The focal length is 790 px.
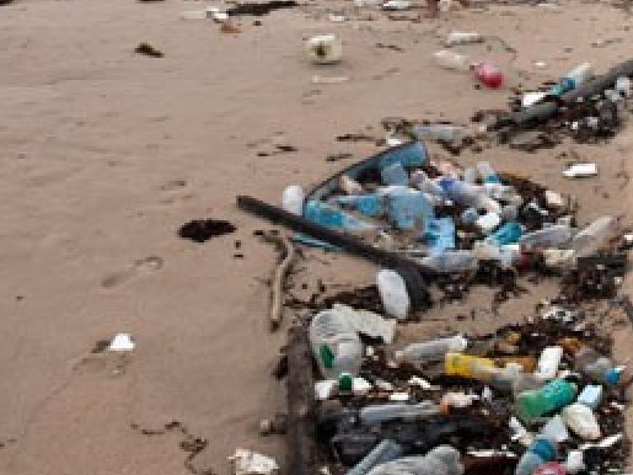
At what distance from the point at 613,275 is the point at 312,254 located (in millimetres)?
1334

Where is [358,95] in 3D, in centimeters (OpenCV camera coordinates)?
(29, -97, 536)

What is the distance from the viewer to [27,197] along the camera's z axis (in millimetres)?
4165

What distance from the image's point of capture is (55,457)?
2.66 meters

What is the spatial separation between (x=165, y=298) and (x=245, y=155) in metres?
1.39

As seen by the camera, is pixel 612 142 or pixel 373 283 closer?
pixel 373 283

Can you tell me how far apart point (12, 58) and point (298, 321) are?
4224 millimetres

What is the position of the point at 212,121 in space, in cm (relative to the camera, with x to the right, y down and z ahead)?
(-64, -73, 501)

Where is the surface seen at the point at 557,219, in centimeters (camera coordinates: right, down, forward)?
(120, -8, 384)

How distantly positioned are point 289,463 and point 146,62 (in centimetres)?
434

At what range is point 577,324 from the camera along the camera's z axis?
3.07m

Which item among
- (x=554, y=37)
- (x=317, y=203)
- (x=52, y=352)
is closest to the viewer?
(x=52, y=352)

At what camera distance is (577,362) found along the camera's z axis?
112 inches

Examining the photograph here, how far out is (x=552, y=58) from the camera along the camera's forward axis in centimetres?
588

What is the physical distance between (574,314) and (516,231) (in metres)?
0.70

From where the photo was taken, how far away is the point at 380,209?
13.1ft

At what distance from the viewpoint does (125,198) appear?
13.6 ft

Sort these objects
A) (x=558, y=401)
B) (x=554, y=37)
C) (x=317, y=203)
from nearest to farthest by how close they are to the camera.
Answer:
(x=558, y=401) → (x=317, y=203) → (x=554, y=37)

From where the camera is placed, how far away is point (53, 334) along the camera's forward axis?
126 inches

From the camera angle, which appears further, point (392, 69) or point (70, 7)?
point (70, 7)

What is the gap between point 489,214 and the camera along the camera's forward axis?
3851 millimetres

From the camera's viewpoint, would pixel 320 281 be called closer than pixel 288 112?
Yes

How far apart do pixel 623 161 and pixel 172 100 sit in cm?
294
